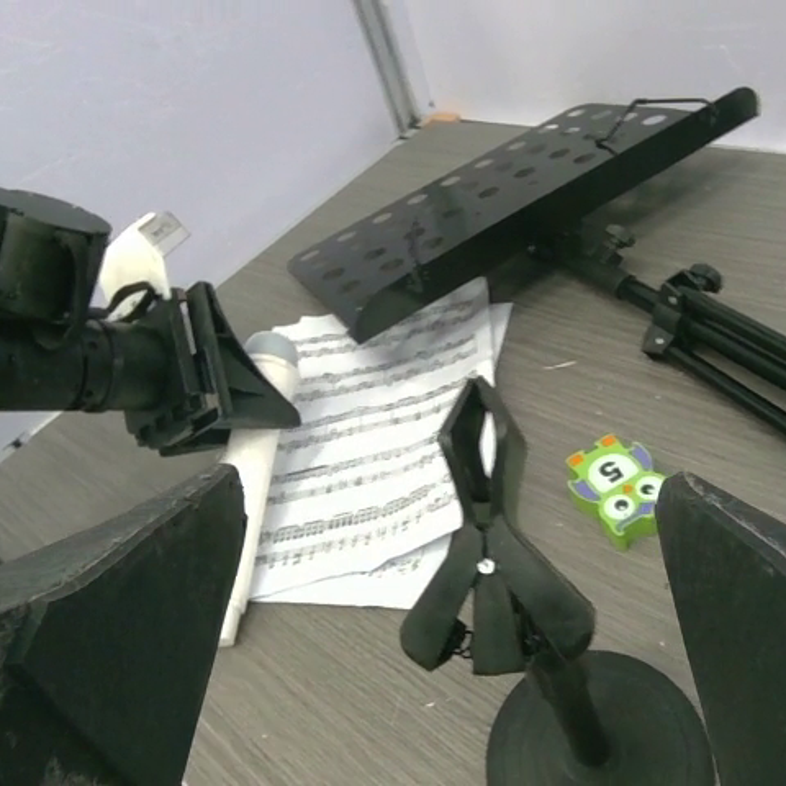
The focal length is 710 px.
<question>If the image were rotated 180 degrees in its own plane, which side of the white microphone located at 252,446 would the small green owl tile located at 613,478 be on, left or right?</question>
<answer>left</answer>
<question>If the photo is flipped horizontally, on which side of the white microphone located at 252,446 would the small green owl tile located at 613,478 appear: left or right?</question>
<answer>left</answer>
